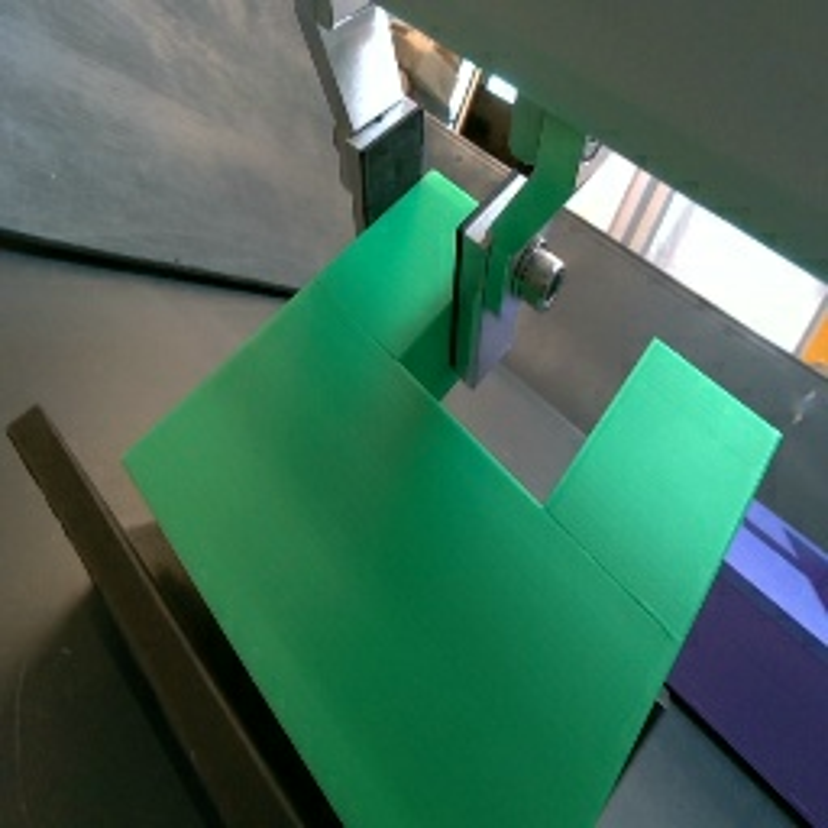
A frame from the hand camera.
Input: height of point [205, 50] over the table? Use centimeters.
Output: Roughly 8.8 centimetres
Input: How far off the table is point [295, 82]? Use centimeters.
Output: Roughly 10.1 centimetres
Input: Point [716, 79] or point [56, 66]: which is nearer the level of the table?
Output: Point [56, 66]
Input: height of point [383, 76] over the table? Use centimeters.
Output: Roughly 11.1 centimetres
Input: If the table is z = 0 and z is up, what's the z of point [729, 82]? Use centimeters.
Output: Roughly 12.0 centimetres
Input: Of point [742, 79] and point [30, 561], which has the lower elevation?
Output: Point [30, 561]
